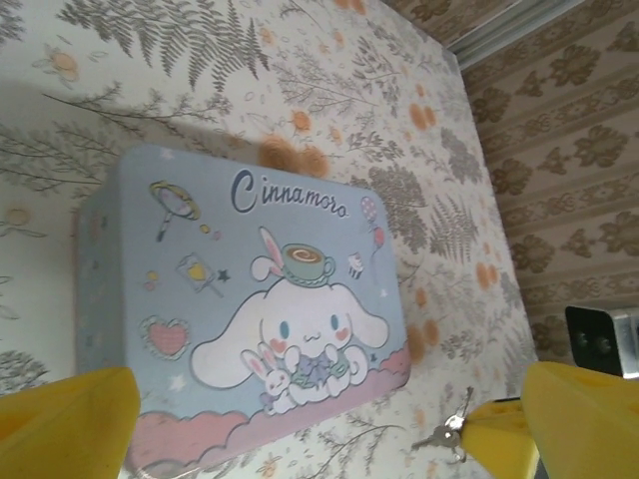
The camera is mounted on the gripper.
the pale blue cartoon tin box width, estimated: 5.0 inches.
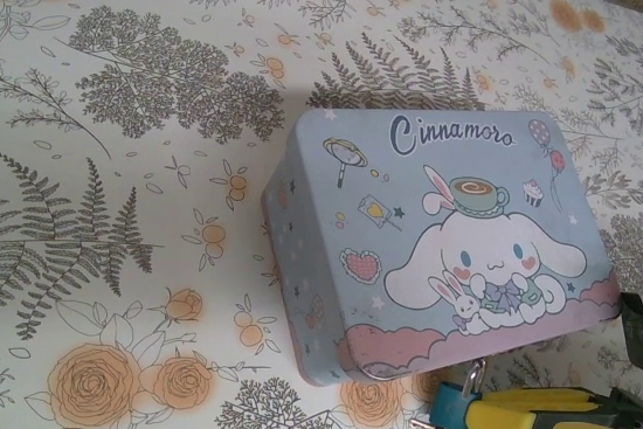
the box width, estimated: 5.0 inches.
